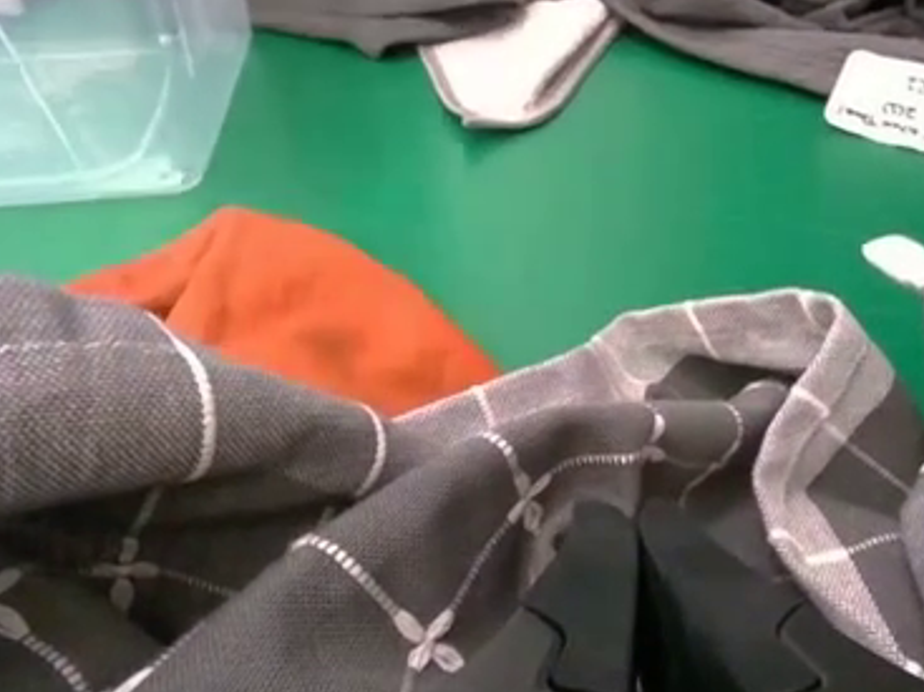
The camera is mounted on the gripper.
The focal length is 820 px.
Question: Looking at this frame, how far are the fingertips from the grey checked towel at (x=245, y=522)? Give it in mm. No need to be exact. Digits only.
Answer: 74

